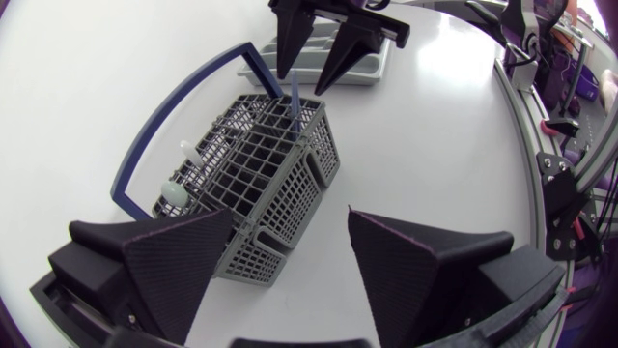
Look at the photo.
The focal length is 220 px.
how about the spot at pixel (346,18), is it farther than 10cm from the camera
Yes.
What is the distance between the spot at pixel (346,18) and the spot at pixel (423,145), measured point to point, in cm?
22.0
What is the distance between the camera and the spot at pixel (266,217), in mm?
206
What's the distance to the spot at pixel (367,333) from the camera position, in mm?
179
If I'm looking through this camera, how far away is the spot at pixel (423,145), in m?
0.299
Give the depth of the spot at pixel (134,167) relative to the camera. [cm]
14.2
